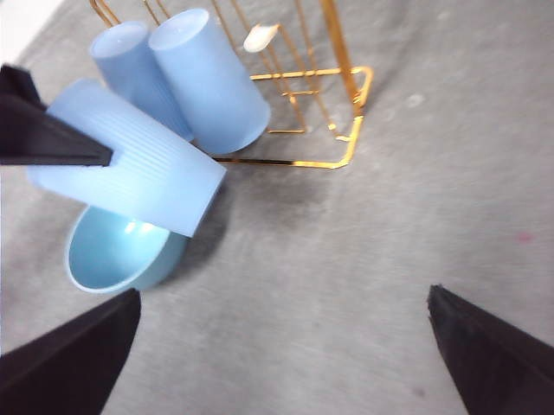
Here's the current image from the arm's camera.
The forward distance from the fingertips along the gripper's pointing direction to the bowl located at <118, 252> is 10.1 inches.
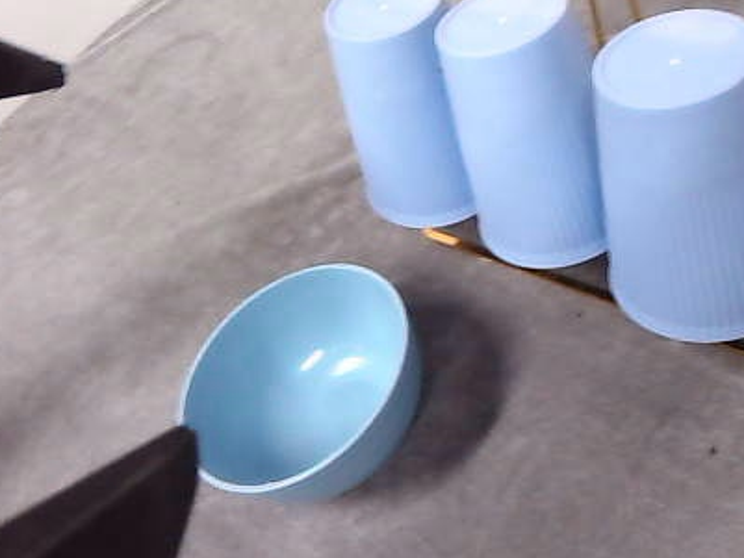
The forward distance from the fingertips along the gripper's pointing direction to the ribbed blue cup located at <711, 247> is 6.9 inches.
